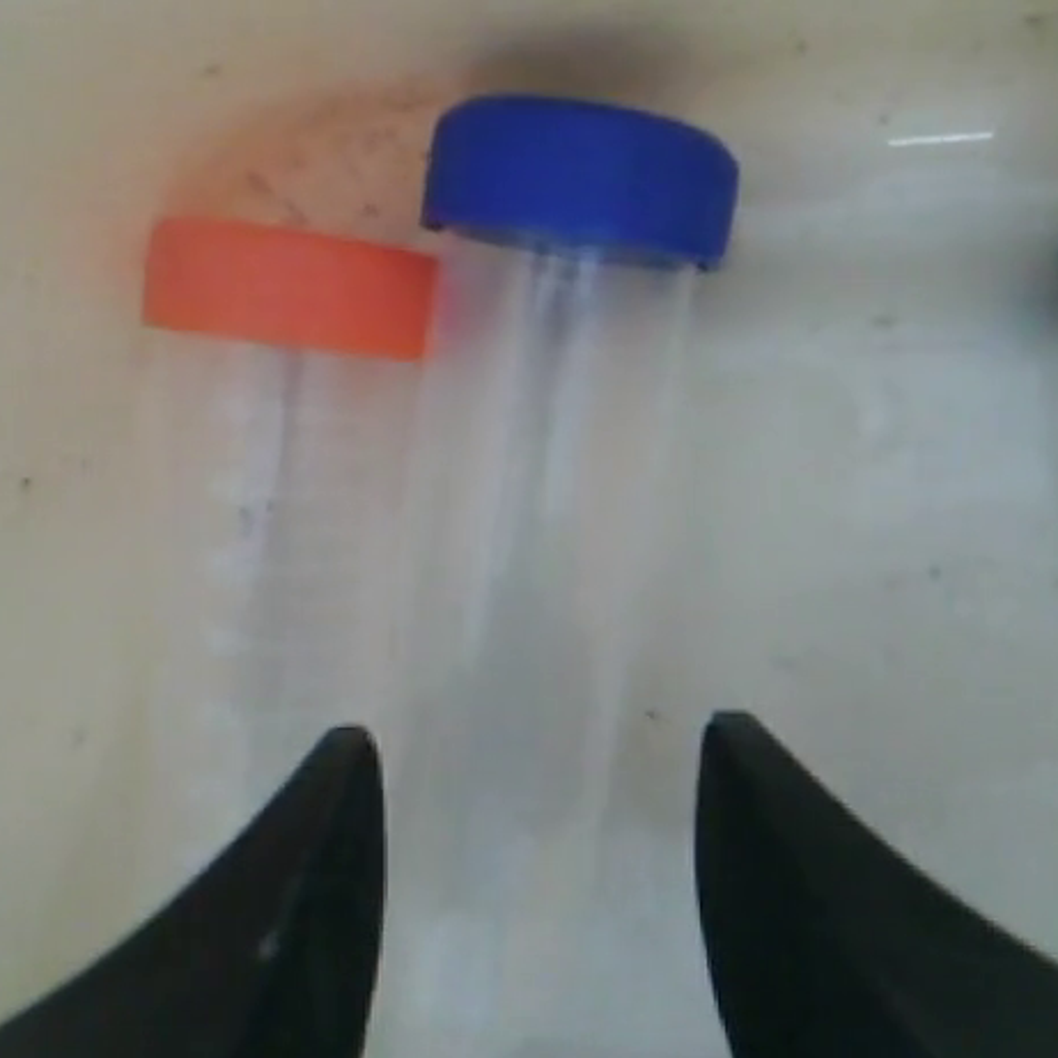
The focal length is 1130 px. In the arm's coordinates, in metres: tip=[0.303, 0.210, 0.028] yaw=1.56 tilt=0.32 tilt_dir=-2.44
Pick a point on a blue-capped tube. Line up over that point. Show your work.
Blue-capped tube: pixel (568, 460)
Spot straight below the gripper: (566, 734)
Error right in the image ≈ -0.001 m
Error up in the image ≈ 0.035 m
Image right, in the arm's axes = (cos(yaw), sin(yaw)) = (cos(1.56), sin(1.56)) = (0.011, 1.000)
Image up, in the arm's axes = (-sin(yaw), cos(yaw)) = (-1.000, 0.011)
Move = error right * image right + error up * image up = -0.001 * (0.011, 1.000) + 0.035 * (-1.000, 0.011) = (-0.035, -0.001) m
Goal = tip + move = (0.303, 0.210) + (-0.035, -0.001) = (0.268, 0.209) m
Length of the move = sqrt((-0.035)^2 + (-0.001)^2) = 0.035 m
Lined up before moving (within 0.02 m)? 0.035 >= 0.02, so no
